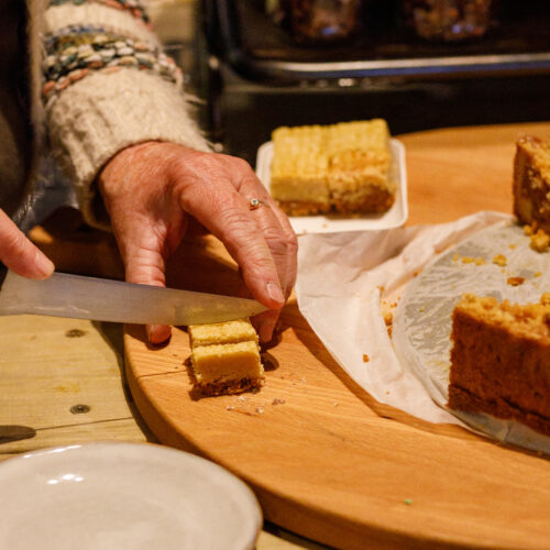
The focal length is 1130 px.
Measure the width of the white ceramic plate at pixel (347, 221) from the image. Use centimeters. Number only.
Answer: 11.5
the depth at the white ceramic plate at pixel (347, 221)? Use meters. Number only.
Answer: 0.925
